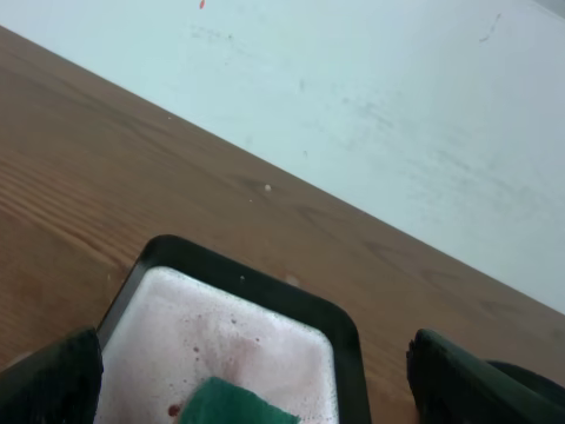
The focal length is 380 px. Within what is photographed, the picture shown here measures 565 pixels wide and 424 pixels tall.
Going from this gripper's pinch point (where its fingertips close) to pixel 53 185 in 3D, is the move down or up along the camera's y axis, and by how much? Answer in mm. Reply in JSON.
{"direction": "up", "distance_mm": 59}

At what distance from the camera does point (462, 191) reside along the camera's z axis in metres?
0.60

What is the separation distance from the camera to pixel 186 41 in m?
0.53

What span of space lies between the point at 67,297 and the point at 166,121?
0.35m

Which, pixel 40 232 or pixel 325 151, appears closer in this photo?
pixel 40 232

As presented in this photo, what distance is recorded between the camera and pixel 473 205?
0.61m

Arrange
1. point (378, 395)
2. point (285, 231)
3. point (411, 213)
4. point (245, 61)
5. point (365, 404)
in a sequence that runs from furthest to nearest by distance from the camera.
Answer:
point (411, 213) > point (245, 61) > point (285, 231) > point (378, 395) > point (365, 404)

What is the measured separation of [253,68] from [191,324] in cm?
38.7

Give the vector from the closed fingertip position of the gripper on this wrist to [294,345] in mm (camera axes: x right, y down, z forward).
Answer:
(17, 76, 219)

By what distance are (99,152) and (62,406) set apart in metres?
0.39

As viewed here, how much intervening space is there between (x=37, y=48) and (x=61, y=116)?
7.80 inches

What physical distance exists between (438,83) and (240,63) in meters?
0.27

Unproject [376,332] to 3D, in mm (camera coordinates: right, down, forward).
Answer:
(95, 124, 400)

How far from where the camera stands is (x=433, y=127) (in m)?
0.56

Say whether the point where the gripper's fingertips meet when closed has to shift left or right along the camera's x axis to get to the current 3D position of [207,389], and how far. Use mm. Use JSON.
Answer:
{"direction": "left", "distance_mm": 37}

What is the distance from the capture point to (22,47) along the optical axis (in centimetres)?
52.6

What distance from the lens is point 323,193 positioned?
2.012 feet

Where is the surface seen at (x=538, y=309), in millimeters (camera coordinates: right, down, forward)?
(421, 161, 657)

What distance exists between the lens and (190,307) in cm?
29.1

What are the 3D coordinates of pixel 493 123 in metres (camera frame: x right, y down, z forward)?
(0.291, -0.123, 0.548)

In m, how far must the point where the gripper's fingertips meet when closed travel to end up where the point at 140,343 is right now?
0.19

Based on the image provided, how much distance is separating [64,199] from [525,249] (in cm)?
66.9

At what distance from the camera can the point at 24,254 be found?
0.27 meters

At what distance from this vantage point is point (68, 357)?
0.08 metres

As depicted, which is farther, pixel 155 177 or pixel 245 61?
pixel 245 61

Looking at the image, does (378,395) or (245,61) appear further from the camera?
(245,61)

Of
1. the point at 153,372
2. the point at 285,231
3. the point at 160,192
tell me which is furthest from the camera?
the point at 285,231
